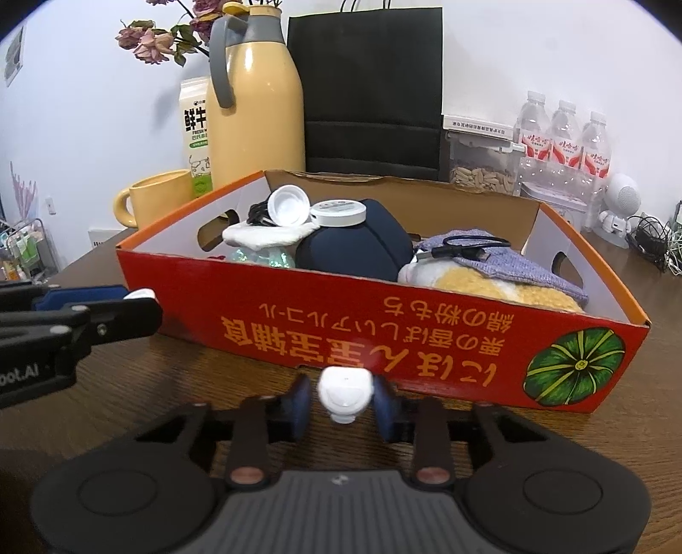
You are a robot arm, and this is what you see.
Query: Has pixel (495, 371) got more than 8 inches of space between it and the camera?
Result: no
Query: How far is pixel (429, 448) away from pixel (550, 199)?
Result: ~17.9 inches
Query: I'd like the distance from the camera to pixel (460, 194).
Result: ~11.9 inches
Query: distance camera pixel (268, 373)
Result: ~7.2 inches
